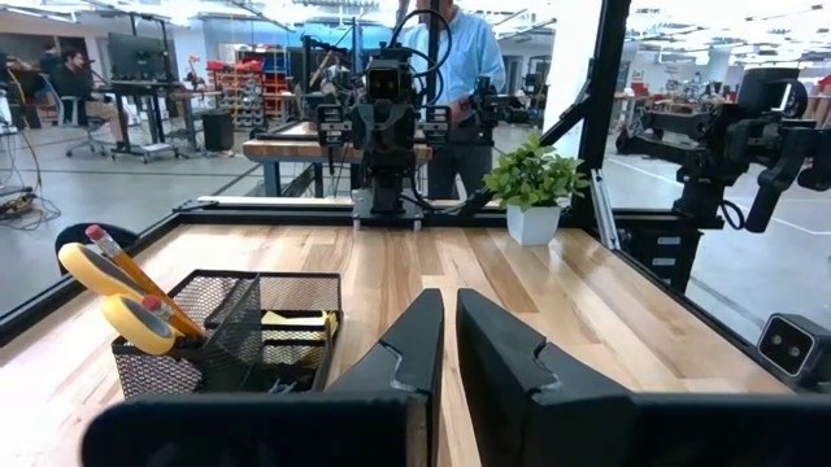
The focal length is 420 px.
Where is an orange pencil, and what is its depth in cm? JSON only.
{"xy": [183, 323], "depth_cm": 24.6}
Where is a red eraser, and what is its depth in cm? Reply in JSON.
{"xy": [96, 232], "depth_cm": 22.2}
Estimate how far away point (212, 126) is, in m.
4.86
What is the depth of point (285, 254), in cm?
62.9
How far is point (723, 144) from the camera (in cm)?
74.6
